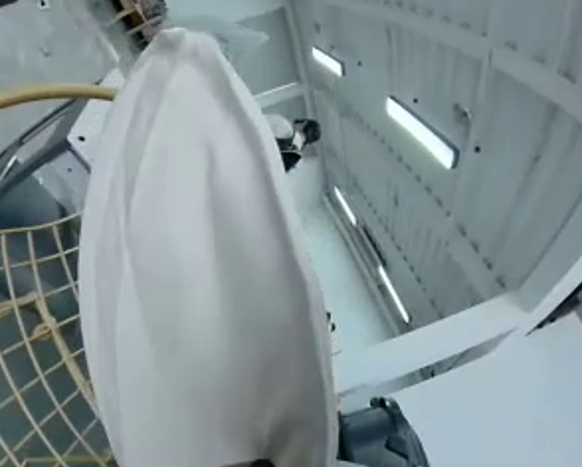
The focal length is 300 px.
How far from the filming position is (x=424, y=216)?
3.66 m

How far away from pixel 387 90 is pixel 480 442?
3829 millimetres

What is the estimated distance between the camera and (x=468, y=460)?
1.80m

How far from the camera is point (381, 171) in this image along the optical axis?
178.87 inches

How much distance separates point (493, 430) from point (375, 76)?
405.5 centimetres

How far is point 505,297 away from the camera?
191.9cm

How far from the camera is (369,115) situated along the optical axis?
4.30m

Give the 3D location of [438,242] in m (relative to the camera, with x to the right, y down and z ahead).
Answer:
(1.778, 0.045, 3.492)

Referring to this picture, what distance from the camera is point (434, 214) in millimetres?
3425

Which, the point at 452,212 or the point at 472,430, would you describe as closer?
the point at 472,430

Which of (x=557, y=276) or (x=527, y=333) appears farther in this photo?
(x=527, y=333)

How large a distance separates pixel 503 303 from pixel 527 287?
20.4cm

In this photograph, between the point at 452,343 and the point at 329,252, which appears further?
the point at 329,252

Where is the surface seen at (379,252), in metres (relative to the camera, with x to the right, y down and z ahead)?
(1.510, 0.286, 5.100)

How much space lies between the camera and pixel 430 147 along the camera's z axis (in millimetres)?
2561

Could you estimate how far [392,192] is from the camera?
437.3 cm

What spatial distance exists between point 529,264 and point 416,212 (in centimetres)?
186.9
